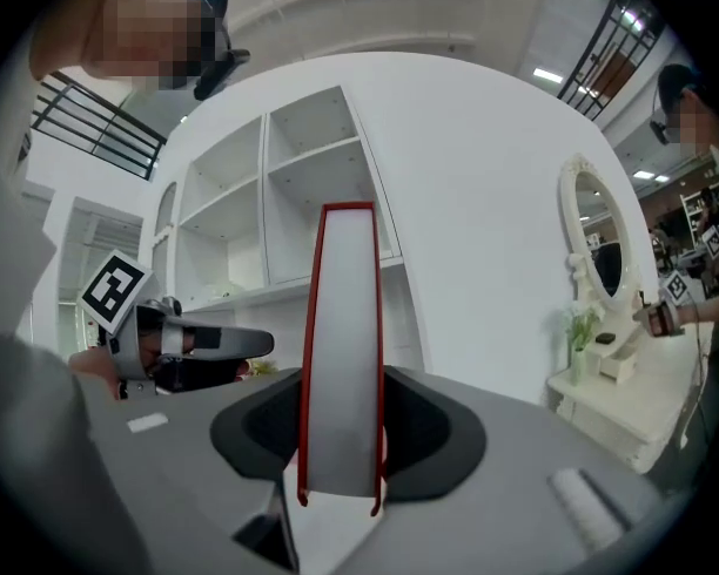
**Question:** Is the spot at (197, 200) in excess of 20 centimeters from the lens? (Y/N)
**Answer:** Y

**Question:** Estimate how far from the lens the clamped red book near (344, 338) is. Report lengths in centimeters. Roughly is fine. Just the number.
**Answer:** 10

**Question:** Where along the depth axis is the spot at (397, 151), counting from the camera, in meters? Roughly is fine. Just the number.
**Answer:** 0.54

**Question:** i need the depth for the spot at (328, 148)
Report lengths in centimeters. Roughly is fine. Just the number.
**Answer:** 37

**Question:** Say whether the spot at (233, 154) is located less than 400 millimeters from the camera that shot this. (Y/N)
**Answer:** N

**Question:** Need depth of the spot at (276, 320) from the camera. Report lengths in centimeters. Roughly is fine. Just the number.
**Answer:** 61

